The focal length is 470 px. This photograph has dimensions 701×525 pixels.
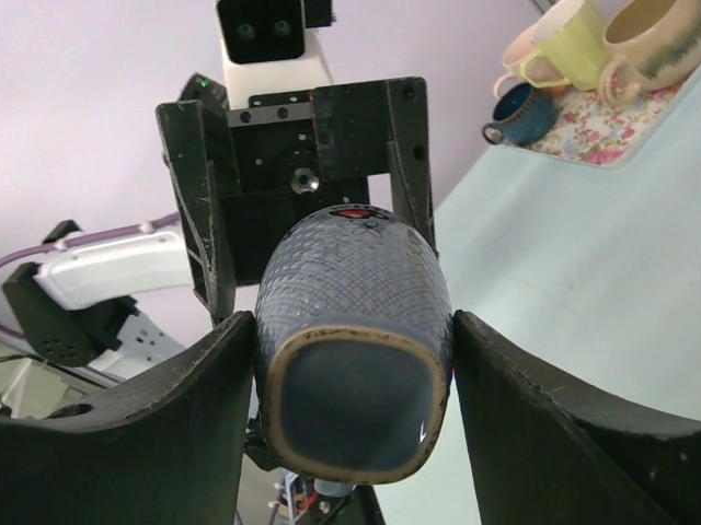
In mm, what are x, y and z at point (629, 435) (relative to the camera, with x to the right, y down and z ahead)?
(31, 19, 51)

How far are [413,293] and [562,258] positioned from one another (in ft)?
1.541

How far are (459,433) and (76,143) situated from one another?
0.699m

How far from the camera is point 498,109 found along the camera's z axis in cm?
72.2

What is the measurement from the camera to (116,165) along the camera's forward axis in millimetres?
762

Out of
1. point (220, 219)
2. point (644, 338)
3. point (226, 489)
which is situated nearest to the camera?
point (226, 489)

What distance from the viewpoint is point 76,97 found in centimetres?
71.4

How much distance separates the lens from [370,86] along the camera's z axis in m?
0.249

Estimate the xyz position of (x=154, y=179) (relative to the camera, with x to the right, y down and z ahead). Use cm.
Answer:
(-32.3, -13.7, 78.1)

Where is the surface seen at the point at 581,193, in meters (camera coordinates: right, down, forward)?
(0.282, -0.085, 0.569)

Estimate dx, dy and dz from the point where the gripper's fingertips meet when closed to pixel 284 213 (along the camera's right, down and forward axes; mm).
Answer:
(-39, -45, 114)

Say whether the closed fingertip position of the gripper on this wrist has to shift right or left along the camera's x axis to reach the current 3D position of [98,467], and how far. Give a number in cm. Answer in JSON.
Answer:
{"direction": "left", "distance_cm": 3.2}

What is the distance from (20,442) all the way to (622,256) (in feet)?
1.726

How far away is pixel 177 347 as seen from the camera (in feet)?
1.817

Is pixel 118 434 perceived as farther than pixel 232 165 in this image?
No

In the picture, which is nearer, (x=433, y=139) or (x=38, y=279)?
(x=38, y=279)

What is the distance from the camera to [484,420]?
11.0 cm

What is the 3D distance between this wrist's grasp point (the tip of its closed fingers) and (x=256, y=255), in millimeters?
132

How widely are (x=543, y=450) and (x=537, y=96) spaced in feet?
2.262

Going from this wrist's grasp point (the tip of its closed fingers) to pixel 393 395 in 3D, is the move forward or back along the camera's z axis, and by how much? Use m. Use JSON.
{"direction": "back", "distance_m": 0.034}

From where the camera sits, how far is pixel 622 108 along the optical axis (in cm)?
59.1

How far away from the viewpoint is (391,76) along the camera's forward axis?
80.1cm

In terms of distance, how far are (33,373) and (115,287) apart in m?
0.482

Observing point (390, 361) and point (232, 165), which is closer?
point (390, 361)

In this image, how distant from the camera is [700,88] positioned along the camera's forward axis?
51.3 centimetres

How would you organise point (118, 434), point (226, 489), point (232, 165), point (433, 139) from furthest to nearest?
point (433, 139), point (232, 165), point (226, 489), point (118, 434)

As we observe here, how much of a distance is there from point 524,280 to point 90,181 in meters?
0.676
